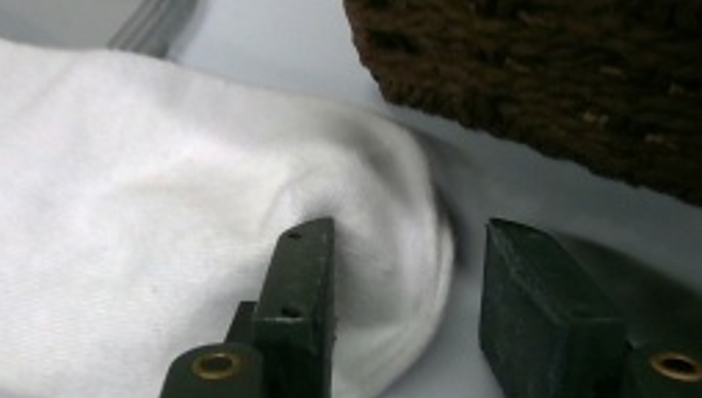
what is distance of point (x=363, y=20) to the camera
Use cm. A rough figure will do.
13 cm

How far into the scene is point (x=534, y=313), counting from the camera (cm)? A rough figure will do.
7 cm

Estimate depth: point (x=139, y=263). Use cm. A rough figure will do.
10 cm

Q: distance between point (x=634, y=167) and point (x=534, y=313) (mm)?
56 mm

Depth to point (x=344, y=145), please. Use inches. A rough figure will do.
4 in

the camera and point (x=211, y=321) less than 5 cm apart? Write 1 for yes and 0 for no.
0

